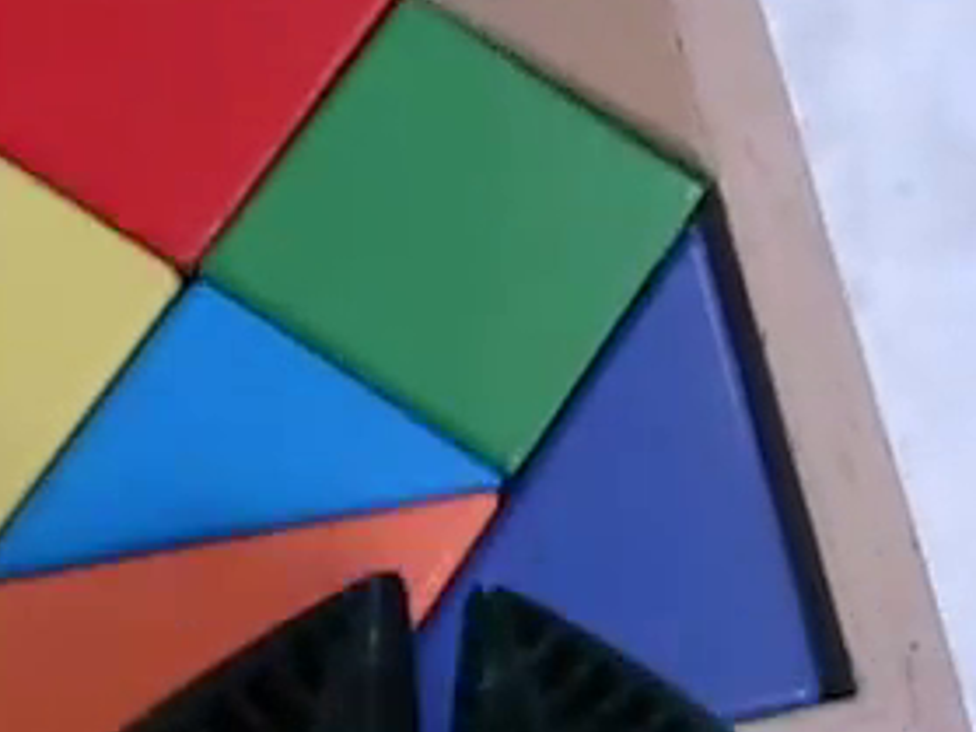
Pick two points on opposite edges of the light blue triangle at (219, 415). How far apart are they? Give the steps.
Actual size: about 2.3 cm
Edge pixels: (196, 286), (241, 534)
Apparent size = sqrt((241 - 196)^2 + (534 - 286)^2) = 252 px
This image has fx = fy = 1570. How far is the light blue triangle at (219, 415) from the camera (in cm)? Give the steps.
Distance = focal length * actual size / apparent size = 1570 * 2.3 / 252 = 14.3 cm
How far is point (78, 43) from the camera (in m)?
0.150
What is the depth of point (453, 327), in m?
0.145
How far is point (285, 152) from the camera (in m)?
0.148
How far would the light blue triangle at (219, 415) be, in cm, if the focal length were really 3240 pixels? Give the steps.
Distance = focal length * actual size / apparent size = 3240 * 2.3 / 252 = 29.6 cm
